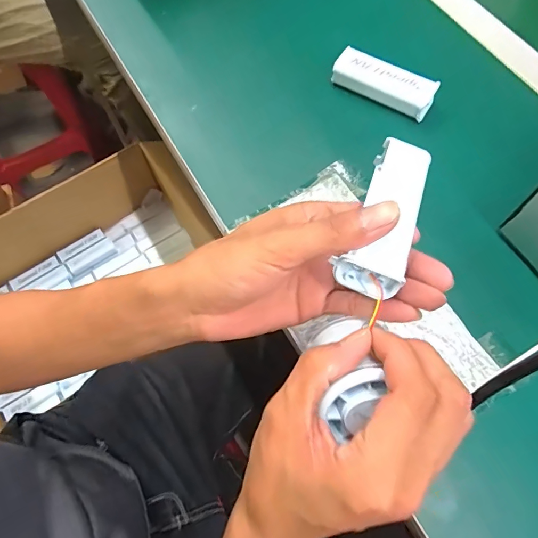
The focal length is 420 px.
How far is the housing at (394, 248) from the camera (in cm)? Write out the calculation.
Opposite edges: (422, 148), (359, 293)
True span ≈ 9.4 cm
Span in the image = √((422 − 359)² + (293 − 148)²) = 158 px
Depth = focal length × true span / span in the image = 420 × 9.4 / 158 = 25.0 cm
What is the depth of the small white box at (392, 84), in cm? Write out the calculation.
Opposite edges: (336, 59), (432, 103)
True span ≈ 10.6 cm
Span in the image = √((432 − 336)² + (103 − 59)²) = 106 px
Depth = focal length × true span / span in the image = 420 × 10.6 / 106 = 42.0 cm
